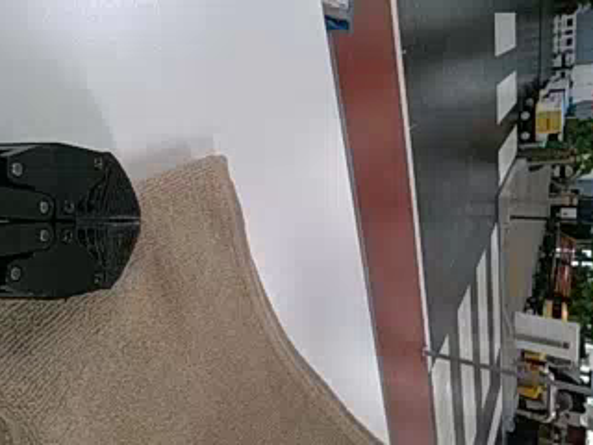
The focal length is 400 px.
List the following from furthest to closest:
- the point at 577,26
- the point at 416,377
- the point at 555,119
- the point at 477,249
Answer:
the point at 577,26
the point at 555,119
the point at 477,249
the point at 416,377

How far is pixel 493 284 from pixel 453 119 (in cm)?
308.2

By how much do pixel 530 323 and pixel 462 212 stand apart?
3.84 meters

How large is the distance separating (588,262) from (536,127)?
5.58 meters

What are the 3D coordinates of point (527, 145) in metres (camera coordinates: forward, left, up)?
(7.858, -4.378, 1.467)

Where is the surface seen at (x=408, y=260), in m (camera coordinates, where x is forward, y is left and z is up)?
(3.084, -0.840, -0.287)

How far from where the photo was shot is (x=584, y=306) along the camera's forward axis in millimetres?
9235

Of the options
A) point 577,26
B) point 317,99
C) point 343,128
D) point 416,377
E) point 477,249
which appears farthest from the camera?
point 577,26

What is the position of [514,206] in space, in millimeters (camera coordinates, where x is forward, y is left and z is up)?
(6989, -3674, 268)

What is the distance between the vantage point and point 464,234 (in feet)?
14.78

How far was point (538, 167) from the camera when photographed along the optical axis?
27.777 ft

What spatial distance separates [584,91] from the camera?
1218.2cm

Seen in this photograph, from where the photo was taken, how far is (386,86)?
260.9 centimetres

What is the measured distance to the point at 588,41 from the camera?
12.05 metres

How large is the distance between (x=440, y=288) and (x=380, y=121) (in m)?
1.92

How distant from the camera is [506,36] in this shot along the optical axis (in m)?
6.25

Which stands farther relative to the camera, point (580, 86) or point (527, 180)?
point (580, 86)

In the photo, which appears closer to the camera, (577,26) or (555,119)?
(555,119)

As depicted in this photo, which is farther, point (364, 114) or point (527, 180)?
point (527, 180)

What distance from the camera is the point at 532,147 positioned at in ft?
25.62

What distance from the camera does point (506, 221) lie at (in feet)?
21.00

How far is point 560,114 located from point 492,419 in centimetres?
544.8

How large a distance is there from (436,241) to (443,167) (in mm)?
689
